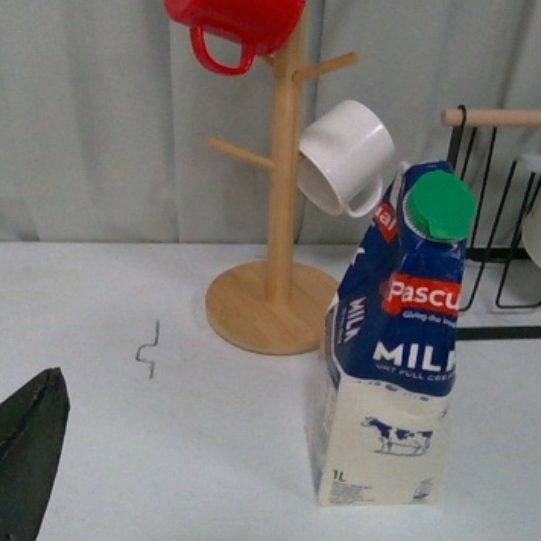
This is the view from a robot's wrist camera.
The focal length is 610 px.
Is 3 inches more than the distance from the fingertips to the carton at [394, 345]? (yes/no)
no
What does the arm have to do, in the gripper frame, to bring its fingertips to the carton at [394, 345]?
right: 2.4 inches, down: 4.6 inches and forward: 6.0 inches
